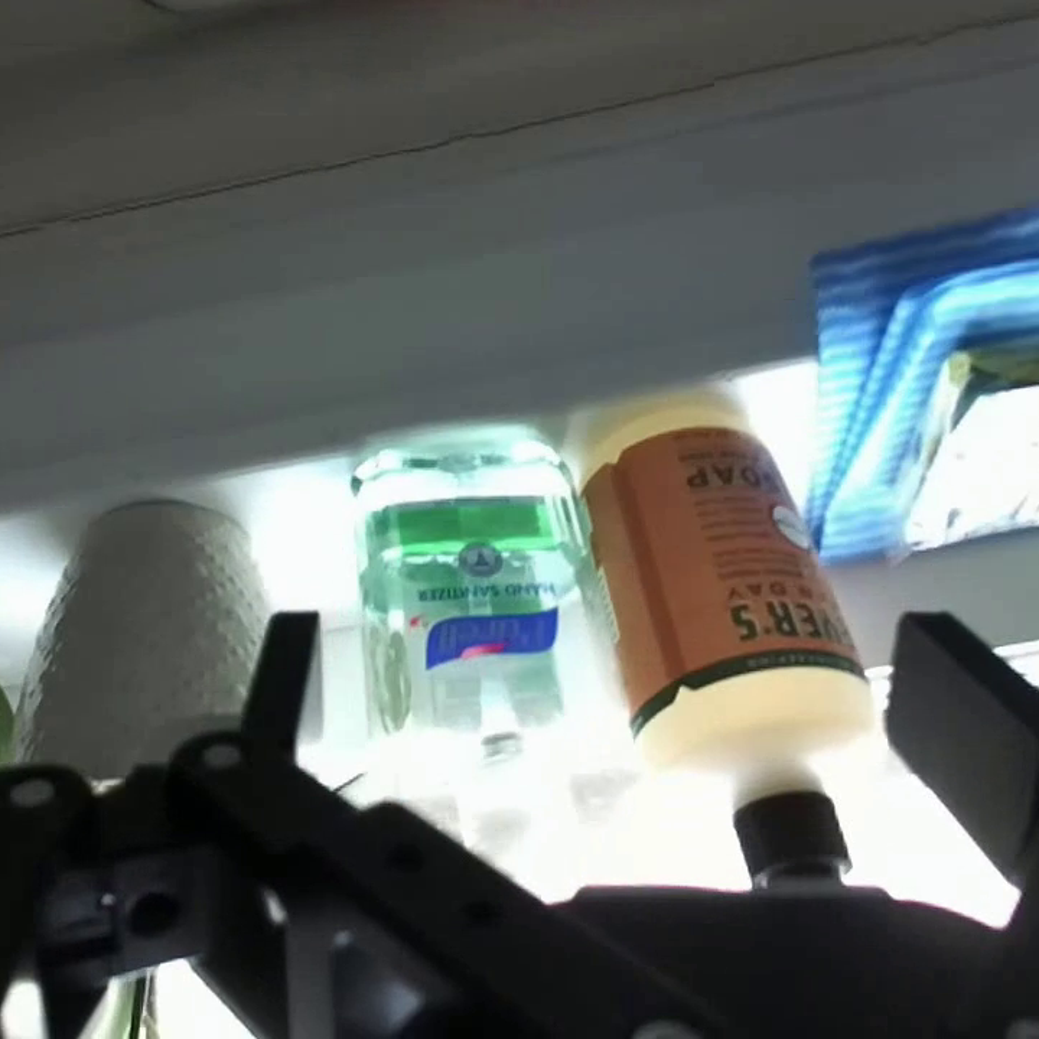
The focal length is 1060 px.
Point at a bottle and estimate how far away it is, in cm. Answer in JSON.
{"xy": [726, 622], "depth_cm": 27.7}
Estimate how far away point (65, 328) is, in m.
0.419
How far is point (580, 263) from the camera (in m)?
0.391
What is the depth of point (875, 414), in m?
0.334
